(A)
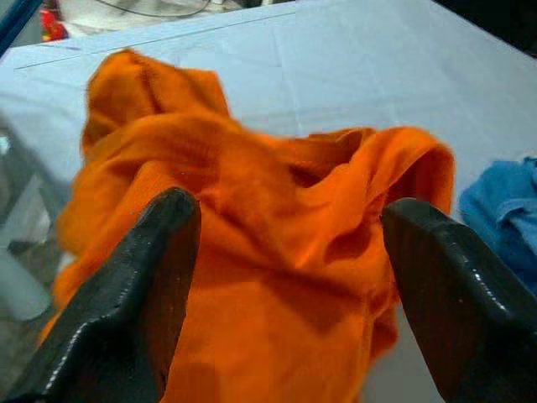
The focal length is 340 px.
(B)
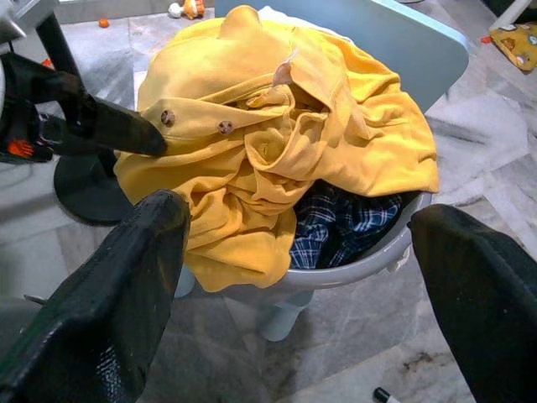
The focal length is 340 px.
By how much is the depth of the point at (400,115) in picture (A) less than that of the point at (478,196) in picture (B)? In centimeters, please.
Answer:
82.9 centimetres
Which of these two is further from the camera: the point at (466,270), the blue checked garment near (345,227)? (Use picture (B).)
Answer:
the blue checked garment near (345,227)
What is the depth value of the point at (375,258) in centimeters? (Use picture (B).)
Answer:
34.6 centimetres
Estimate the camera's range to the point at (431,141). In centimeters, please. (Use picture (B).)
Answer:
40.0 centimetres
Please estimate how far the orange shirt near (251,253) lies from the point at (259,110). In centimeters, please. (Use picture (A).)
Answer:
18.2 centimetres
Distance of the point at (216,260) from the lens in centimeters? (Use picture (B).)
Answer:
27.7 centimetres
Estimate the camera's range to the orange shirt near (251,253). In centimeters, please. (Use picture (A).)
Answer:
13.9 centimetres
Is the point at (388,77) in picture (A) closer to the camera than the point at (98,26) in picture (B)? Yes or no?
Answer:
yes
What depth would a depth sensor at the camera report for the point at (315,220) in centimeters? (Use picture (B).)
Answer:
34.1 centimetres
